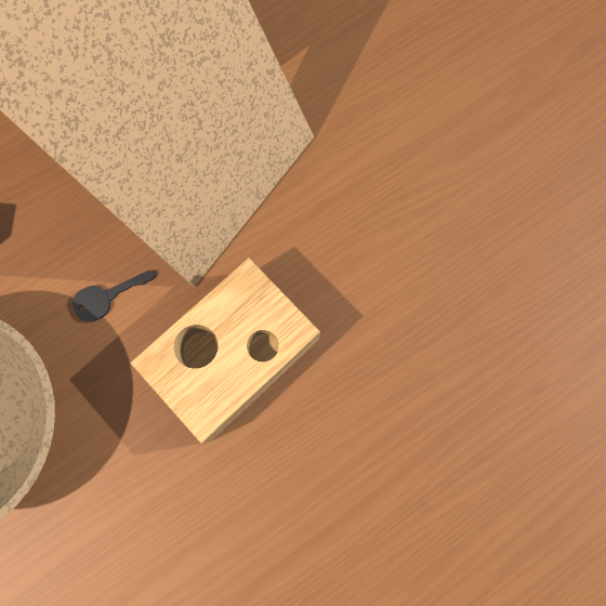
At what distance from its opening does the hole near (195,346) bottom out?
25 millimetres
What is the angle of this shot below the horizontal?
78 deg
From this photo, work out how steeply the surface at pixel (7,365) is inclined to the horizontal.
52 deg
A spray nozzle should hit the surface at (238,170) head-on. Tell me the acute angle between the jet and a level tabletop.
25 deg
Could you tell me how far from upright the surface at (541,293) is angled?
90 deg
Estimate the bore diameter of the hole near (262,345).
17 millimetres
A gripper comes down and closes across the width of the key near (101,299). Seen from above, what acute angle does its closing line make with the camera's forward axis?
27 deg
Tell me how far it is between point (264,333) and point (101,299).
103 millimetres
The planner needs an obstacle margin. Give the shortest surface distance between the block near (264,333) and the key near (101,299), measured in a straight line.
38 millimetres
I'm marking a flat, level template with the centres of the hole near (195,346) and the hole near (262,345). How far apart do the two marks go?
36 millimetres
